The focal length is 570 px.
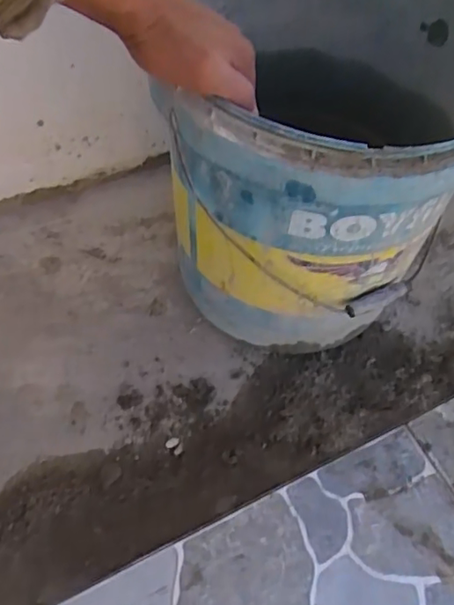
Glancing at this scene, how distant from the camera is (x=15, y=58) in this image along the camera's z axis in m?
0.61

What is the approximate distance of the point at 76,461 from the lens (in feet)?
1.93

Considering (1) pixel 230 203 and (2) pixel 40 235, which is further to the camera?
(2) pixel 40 235

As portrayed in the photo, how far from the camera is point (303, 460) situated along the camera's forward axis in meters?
0.58

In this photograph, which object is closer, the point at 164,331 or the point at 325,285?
the point at 325,285

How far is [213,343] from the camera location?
2.209 feet

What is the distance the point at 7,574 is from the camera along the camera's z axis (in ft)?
1.68

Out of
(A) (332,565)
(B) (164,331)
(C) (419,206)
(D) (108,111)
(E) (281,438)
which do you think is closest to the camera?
(C) (419,206)

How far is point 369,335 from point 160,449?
0.29 m

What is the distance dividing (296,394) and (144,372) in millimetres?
171

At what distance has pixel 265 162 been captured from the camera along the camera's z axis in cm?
41.5

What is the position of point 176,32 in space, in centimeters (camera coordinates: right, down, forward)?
(-3.5, -18.7, 39.5)

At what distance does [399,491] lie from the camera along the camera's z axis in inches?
21.94

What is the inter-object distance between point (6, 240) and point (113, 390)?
0.851 ft

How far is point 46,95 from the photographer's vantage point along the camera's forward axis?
66.6 centimetres

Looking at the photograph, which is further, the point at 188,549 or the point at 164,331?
the point at 164,331

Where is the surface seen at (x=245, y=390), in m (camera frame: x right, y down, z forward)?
(0.021, 0.098, 0.643)

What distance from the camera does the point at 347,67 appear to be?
2.206 feet

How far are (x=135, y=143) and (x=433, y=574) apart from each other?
0.66 metres

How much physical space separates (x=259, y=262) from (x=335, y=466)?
219mm

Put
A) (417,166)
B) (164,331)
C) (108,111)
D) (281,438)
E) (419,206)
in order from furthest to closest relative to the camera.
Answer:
(108,111)
(164,331)
(281,438)
(419,206)
(417,166)

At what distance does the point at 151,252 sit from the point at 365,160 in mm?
411

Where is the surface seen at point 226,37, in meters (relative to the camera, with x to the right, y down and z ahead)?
(0.000, -0.194, 0.418)
